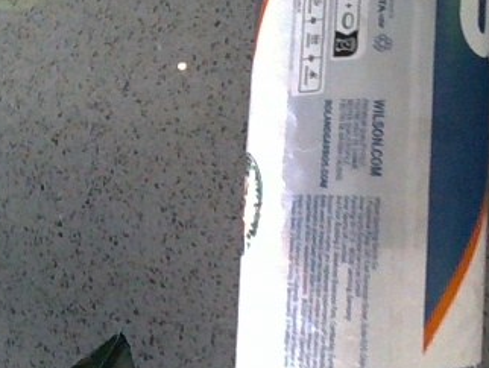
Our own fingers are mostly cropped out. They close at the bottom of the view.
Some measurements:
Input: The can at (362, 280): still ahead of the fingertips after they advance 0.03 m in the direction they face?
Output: Yep.
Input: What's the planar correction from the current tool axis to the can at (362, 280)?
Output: Right: 0.002 m, down: 0.020 m.
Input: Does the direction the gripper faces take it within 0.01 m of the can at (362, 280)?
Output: Nope.
